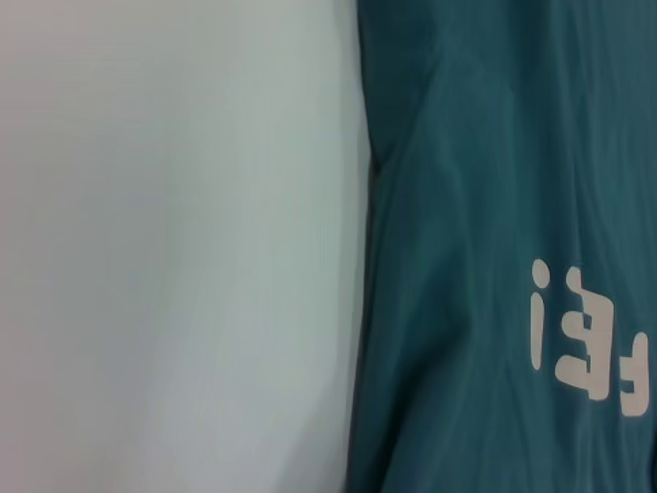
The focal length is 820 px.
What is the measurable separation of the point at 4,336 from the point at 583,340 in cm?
29.9

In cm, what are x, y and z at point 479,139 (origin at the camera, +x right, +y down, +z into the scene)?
(5.5, -3.9, 30.4)

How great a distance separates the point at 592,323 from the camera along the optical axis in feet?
1.33

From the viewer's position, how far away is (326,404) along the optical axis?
0.23 m

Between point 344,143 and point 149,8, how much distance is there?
8.4 cm

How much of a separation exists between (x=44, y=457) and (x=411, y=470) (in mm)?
122

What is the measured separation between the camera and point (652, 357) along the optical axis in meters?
0.51

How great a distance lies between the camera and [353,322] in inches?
9.84

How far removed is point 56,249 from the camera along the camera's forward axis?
16.4cm

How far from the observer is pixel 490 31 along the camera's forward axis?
0.37 m

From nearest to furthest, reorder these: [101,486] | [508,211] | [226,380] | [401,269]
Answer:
[101,486]
[226,380]
[401,269]
[508,211]

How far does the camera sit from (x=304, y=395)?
8.84 inches

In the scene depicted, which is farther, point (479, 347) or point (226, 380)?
point (479, 347)

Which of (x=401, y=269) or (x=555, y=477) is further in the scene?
(x=555, y=477)

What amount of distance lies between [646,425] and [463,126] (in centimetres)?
26.8

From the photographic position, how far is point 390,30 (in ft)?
0.92

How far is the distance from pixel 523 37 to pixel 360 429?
226mm

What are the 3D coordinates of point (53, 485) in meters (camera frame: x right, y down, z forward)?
(-0.052, 0.045, 0.156)

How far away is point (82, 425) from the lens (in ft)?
0.53

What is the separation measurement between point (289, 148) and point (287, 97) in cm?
1.5

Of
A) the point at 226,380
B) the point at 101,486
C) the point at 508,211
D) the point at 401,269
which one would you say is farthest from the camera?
the point at 508,211

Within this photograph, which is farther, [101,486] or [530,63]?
[530,63]

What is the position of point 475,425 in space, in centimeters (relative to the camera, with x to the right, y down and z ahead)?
(5.0, 6.2, 28.6)
